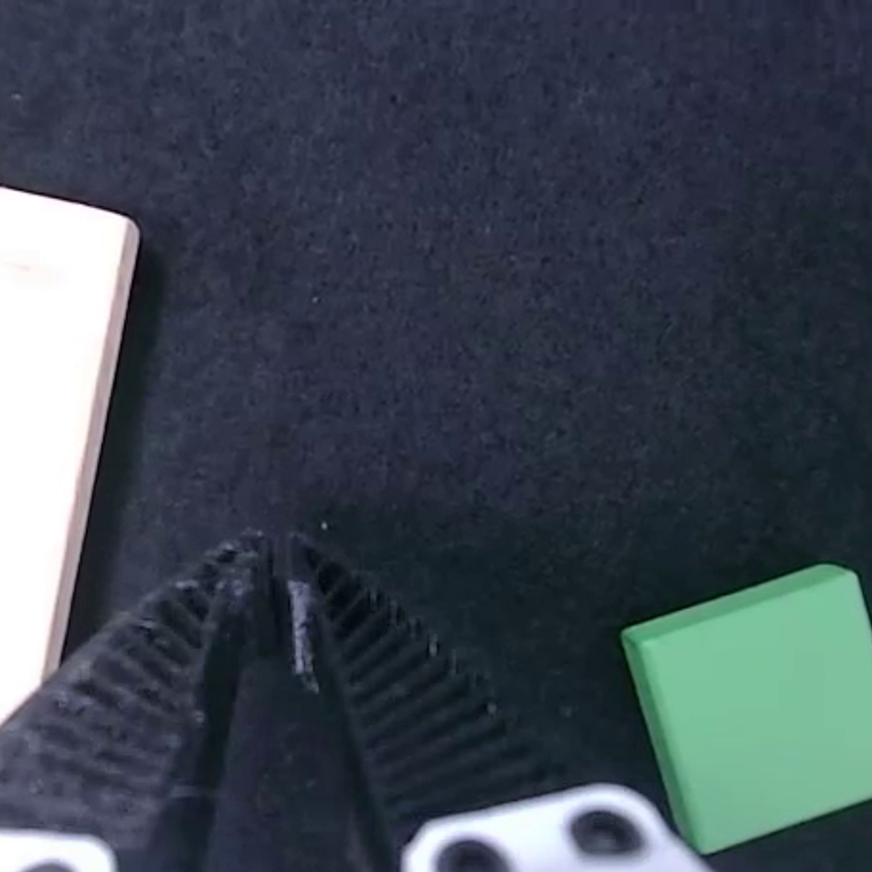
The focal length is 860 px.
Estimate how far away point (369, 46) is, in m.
0.135
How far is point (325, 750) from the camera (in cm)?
13.7
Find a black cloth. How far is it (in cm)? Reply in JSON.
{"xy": [550, 304], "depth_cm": 13.7}
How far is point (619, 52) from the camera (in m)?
0.137
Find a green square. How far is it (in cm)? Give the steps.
Position in the image: (762, 691)
Opposite edges: (732, 595), (805, 818)
Apparent size = sqrt((805 - 732)^2 + (818 - 595)^2) = 235 px
Physical size ≈ 3.5 cm
Distance from the camera = focal length * physical size / apparent size = 860 * 3.5 / 235 = 12.8 cm
